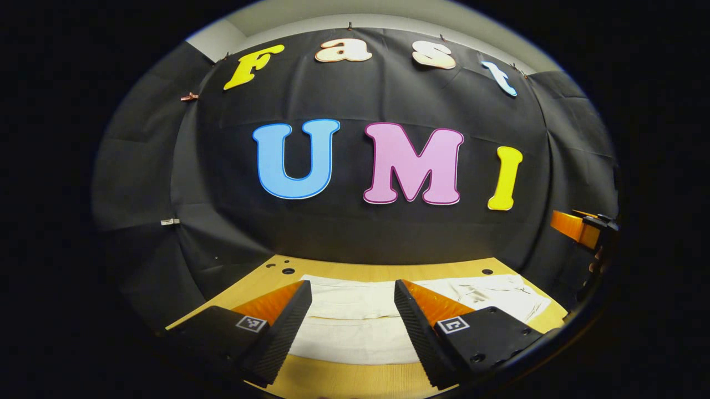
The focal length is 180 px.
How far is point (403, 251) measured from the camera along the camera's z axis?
66.1 cm

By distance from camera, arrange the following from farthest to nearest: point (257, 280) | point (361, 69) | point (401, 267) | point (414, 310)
point (401, 267), point (257, 280), point (361, 69), point (414, 310)

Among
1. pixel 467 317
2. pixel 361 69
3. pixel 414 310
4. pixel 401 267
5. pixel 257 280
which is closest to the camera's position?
pixel 467 317

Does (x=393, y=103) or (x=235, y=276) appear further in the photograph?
(x=235, y=276)

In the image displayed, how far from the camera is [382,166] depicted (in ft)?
1.80

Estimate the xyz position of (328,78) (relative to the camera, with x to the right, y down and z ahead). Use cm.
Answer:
(-9.5, -53.0, 50.3)

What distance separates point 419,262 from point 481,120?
0.70 m

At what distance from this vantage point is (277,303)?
0.10 metres

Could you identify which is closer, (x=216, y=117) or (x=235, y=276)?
(x=216, y=117)

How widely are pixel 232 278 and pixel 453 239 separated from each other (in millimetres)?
1067

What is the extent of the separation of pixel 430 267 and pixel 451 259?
106mm

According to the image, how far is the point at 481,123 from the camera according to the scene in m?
0.47

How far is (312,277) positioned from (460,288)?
1.810ft

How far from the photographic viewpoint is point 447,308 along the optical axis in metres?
0.09

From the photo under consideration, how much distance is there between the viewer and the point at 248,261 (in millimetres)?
738

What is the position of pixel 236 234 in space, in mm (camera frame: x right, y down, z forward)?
(-562, 168, 704)

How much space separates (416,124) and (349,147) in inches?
9.49

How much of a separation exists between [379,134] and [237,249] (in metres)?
0.85

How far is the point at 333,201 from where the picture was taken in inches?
24.08

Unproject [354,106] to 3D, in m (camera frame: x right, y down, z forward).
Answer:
(0.000, -0.374, 0.523)

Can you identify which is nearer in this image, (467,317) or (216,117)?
(467,317)

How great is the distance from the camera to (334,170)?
57.7cm

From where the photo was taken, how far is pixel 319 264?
2.399 feet
